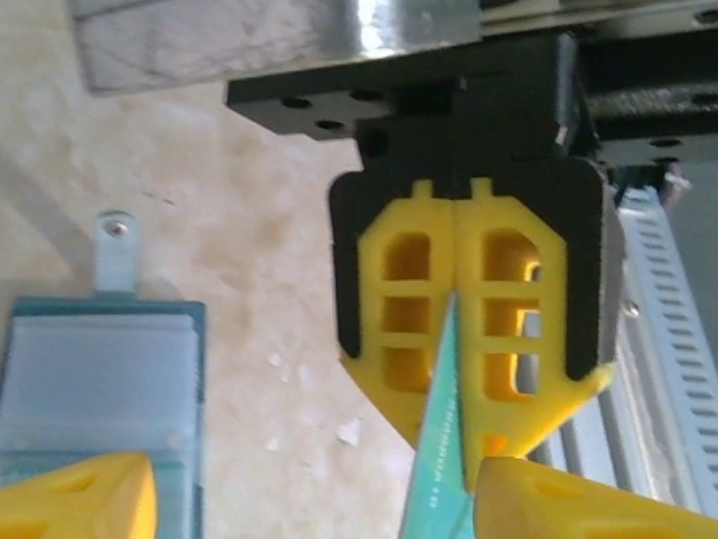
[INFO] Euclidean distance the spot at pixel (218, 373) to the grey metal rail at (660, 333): 28.8 centimeters
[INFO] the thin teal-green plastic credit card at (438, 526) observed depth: 11.6 centimeters
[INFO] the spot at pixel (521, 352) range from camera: 11.9 centimeters
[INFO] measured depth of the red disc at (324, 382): not in this picture
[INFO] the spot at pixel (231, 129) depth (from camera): 42.7 centimeters
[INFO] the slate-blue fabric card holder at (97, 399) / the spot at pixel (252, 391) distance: 8.0 centimeters
